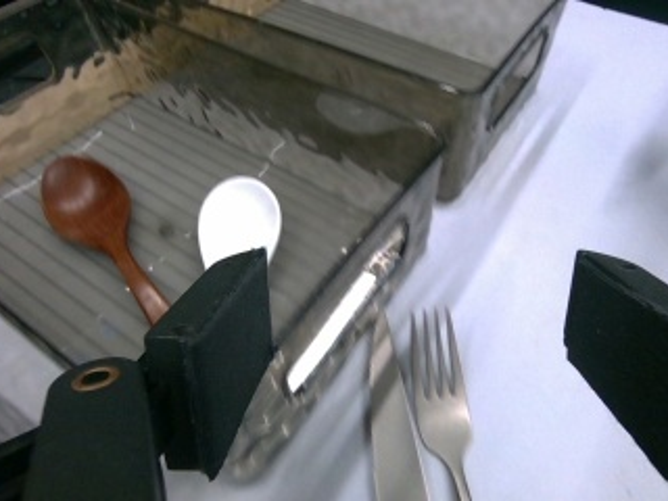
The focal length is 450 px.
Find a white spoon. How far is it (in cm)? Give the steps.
Pixel: (241, 213)
Opposite edges: (199, 226), (279, 215)
Size in pixels = √((279 − 199)² + (226 − 215)²) = 81 px
Physical size ≈ 4.2 cm
Distance = focal length × physical size / size in pixels = 450 × 4.2 / 81 = 23.3 cm
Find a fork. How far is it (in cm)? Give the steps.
Pixel: (437, 372)
Opposite edges: (428, 315), (451, 474)
Size in pixels = √((451 − 428)² + (474 − 315)²) = 161 px
Physical size ≈ 7.3 cm
Distance = focal length × physical size / size in pixels = 450 × 7.3 / 161 = 20.4 cm
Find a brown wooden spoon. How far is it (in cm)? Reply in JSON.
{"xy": [86, 199], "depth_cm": 24.3}
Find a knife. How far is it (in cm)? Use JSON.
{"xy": [399, 479], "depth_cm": 18.2}
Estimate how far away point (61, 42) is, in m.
0.28
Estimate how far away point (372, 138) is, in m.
0.22
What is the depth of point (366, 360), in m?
0.21
